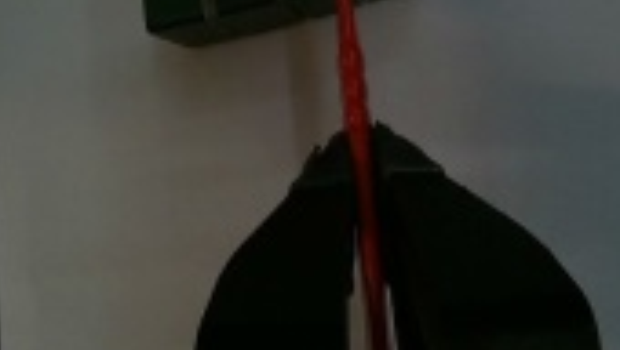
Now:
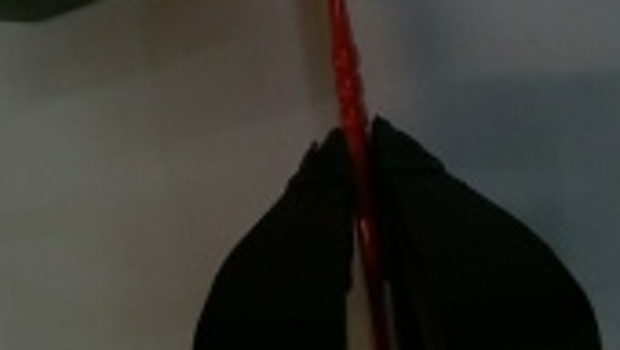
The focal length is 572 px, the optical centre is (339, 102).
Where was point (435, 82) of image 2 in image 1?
[513, 126]
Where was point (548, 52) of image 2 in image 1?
[606, 111]
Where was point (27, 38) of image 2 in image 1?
[180, 60]
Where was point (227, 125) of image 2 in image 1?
hidden
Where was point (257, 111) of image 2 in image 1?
hidden
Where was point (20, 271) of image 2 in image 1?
[156, 251]
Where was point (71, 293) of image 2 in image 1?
[198, 274]
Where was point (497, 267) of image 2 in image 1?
on the gripper
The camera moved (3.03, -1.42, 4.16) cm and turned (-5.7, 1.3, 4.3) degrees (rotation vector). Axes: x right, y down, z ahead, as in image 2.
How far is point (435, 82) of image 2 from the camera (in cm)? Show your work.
Match in image 1: (513, 126)
Lens distortion: small
Corrected for the turn = (513, 126) rotated by (5.7, -1.3, -4.3) degrees = (498, 57)
Disparity in x = 498 − 435 = 63 px
Pixels from centre = 498 − 339 = 159 px
Depth = (focal length × move right − pixels from centre × move ahead) / disparity = (572 × 3.03 − 159 × 4.16) / 63 = (1733.16 − 661.44) / 63 = 1071.72 / 63 = 17.0 cm
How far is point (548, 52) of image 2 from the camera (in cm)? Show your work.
Match in image 1: (606, 111)
Lens distortion: small, but non-square pixels can throw off triangulation
Estimated depth ≈ 16.3 cm
